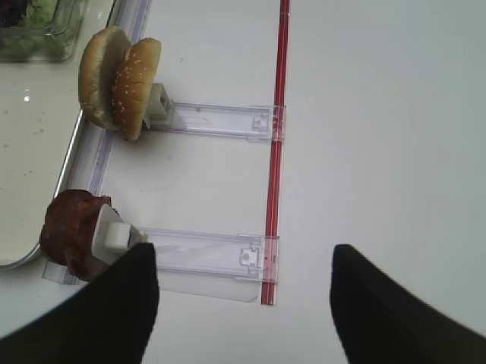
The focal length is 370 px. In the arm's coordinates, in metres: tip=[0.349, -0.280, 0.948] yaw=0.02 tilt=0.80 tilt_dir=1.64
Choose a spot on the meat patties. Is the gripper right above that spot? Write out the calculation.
Meat patties: at (74, 234)
Where the gripper would land: (255, 311)
Gap right in the picture ≈ -0.123 m
Gap up in the picture ≈ 0.046 m
Picture right, in the arm's axes = (cos(yaw), sin(yaw)) = (cos(0.02), sin(0.02)) = (1.000, 0.020)
Picture up, in the arm's axes = (-sin(yaw), cos(yaw)) = (-0.020, 1.000)
Move = gap right × picture right + gap up × picture up = -0.123 × (1.000, 0.020) + 0.046 × (-0.020, 1.000) = (-0.124, 0.044) m
Target = tip + move = (0.349, -0.280) + (-0.124, 0.044) = (0.225, -0.236) m
Length of the move = √((-0.124)² + 0.044²) = 0.132 m
Lined up (within 0.02 m)? 0.132 ≥ 0.02, so no
